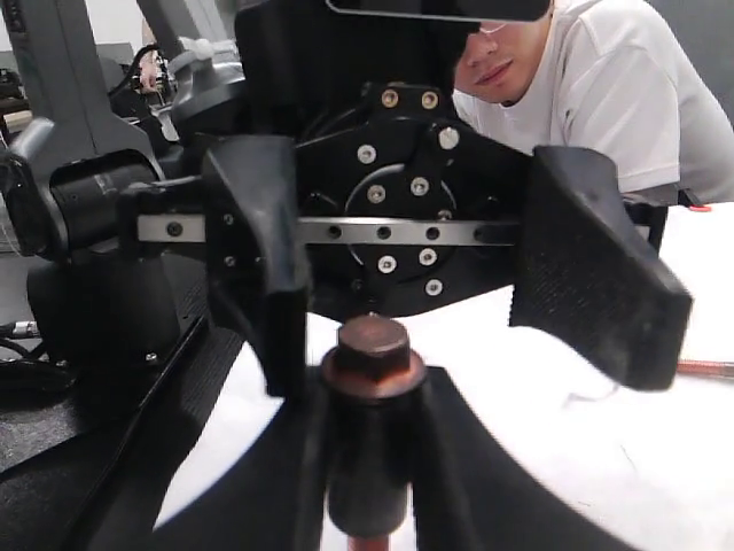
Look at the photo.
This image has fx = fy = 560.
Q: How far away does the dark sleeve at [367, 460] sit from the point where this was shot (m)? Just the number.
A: 0.105
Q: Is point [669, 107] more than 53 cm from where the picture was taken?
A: Yes.
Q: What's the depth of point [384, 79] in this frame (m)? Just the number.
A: 0.170
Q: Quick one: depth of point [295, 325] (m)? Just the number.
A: 0.098
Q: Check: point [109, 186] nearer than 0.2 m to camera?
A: No.
